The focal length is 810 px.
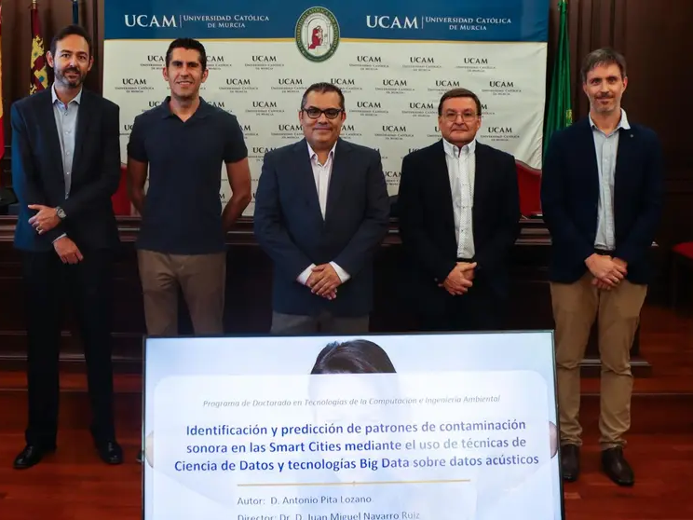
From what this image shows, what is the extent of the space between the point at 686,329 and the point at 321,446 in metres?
4.06

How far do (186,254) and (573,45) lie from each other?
139 inches

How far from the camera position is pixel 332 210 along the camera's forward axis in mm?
2612

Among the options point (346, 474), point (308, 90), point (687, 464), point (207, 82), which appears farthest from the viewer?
point (207, 82)

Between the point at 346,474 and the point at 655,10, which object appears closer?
the point at 346,474

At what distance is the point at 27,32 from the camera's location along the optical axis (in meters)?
5.19

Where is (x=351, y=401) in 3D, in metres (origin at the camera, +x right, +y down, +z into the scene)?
(0.01, 0.21, 1.19)

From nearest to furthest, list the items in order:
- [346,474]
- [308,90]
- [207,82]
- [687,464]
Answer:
[346,474] → [308,90] → [687,464] → [207,82]

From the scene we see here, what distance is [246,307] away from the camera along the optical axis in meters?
3.68

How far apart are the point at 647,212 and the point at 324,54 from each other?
9.29 feet

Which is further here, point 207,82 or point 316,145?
point 207,82

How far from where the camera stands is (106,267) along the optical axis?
9.31 ft

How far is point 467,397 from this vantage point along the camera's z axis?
47.3 inches

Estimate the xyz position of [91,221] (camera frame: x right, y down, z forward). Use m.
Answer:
(-0.89, -0.13, 2.79)

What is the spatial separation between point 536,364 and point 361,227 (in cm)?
147

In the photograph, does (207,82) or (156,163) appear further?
(207,82)

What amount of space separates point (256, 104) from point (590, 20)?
2.24m

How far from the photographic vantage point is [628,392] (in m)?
2.87

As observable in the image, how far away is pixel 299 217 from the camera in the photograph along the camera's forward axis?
8.59ft

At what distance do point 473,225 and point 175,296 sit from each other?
3.56 ft

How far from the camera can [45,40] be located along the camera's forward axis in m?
5.18

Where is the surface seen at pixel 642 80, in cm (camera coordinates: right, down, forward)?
(194, -118, 541)

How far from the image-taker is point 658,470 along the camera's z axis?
9.93 ft
